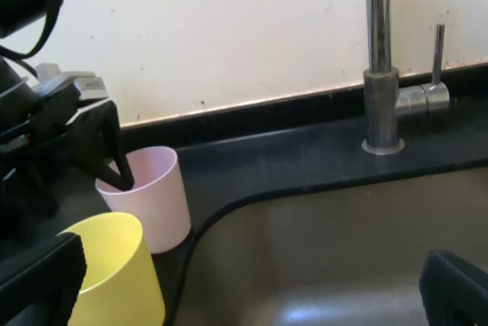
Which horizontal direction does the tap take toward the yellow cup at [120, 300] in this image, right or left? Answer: Left
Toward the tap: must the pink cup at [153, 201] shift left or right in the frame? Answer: Right
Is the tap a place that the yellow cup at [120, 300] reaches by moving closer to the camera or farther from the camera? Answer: Farther
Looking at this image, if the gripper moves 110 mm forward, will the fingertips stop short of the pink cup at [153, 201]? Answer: Yes
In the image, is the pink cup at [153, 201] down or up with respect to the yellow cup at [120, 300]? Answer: Up
